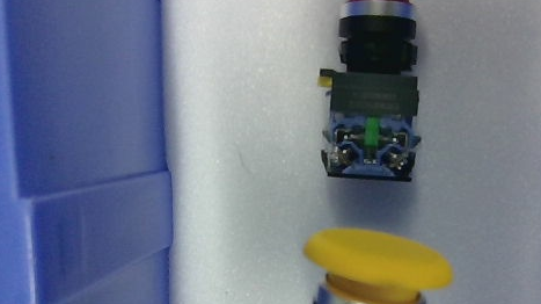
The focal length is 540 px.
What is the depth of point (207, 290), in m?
0.24
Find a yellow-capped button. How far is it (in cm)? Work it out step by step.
Location: (392, 267)
Edge pixels: (303, 249), (445, 285)
Apparent size = √((445 - 303)² + (285 - 249)²) = 146 px
Physical size ≈ 4.0 cm
Depth = focal length × physical size / apparent size = 540 × 4.0 / 146 = 14.8 cm
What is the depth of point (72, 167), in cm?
15.5
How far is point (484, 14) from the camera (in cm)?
22.2
